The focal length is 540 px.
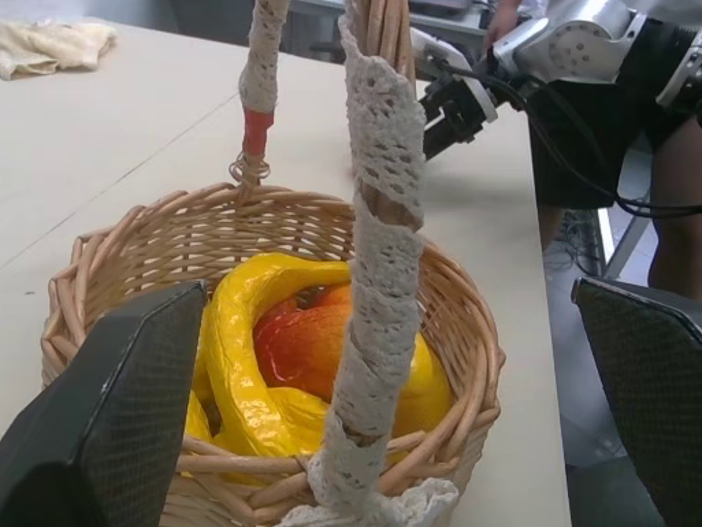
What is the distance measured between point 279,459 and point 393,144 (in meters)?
0.092

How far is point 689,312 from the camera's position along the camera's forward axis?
0.253 feet

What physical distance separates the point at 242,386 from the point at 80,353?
0.147 meters

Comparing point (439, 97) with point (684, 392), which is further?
point (439, 97)

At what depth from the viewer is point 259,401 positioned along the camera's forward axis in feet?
0.678

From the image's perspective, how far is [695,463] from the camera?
0.071 m

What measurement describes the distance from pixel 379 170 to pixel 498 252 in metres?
0.390

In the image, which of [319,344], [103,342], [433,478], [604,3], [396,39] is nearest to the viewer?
[103,342]

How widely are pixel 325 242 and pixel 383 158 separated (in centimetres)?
21.4

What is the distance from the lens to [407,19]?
0.108 meters

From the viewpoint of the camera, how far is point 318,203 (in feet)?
1.006

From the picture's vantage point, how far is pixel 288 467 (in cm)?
14.6

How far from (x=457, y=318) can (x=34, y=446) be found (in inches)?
8.60

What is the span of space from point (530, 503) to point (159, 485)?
0.255 meters

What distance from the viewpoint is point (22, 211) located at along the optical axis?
432 millimetres

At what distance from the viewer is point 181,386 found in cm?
8.5

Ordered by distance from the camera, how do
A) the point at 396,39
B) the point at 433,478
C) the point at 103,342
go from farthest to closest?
the point at 433,478, the point at 396,39, the point at 103,342

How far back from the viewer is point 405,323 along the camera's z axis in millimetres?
119

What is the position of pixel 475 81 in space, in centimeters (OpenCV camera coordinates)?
(10.4, -15.4, 45.8)

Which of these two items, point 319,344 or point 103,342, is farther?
point 319,344

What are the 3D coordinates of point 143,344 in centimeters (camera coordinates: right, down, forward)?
(-2.8, 1.1, 7.1)

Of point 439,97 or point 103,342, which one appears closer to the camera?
point 103,342

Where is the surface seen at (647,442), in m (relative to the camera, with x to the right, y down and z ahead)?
(0.044, 0.026, 0.081)
